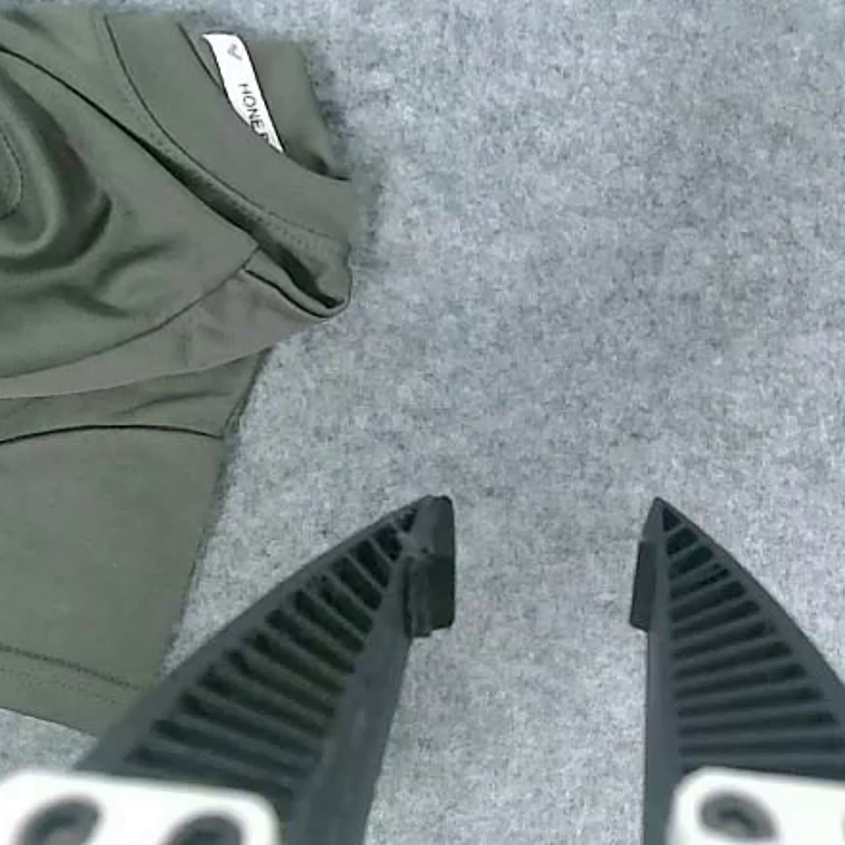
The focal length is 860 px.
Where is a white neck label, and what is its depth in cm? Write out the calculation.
Position in the image: (248, 87)
Edges: (220, 33), (265, 139)
Apparent size = sqrt((265 - 220)**2 + (139 - 33)**2) = 115 px
Actual size ~ 3.3 cm
Distance = focal length * actual size / apparent size = 860 * 3.3 / 115 = 24.7 cm
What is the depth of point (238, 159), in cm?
25.6
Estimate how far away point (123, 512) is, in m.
0.27
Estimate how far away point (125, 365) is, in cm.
26.6
